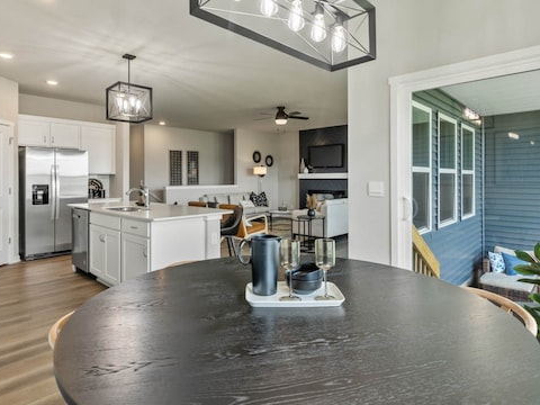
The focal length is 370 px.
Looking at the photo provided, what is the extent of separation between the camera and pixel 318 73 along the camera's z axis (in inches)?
190

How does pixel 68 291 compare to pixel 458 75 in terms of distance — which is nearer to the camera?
pixel 458 75

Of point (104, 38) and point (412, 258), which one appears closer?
point (412, 258)

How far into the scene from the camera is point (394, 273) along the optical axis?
5.00ft

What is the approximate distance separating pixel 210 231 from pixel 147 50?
2024 mm

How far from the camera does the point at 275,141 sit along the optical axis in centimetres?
1091

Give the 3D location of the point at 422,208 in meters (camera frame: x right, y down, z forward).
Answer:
(1.20, 0.05, 2.96)

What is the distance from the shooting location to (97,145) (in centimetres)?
609

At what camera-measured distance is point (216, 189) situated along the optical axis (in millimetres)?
9235

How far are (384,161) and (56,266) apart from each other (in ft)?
14.4

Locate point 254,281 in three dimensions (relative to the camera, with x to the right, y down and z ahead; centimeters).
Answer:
(-5, 26, 118)

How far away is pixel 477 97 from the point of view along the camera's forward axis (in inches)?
103

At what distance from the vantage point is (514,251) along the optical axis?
2535 millimetres

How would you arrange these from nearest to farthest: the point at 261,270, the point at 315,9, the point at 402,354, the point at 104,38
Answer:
1. the point at 402,354
2. the point at 261,270
3. the point at 315,9
4. the point at 104,38

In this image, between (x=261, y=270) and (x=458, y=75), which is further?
(x=458, y=75)

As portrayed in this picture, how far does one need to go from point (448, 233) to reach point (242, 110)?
197 inches

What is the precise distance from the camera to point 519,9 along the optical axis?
7.26 feet

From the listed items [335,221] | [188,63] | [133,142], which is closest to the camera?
[188,63]

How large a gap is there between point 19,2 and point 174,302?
299cm

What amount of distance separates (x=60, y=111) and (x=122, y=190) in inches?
64.0

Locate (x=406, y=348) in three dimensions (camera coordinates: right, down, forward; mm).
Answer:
(311, 333, 851)

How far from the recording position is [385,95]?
2.82m

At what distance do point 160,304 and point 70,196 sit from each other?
517 centimetres
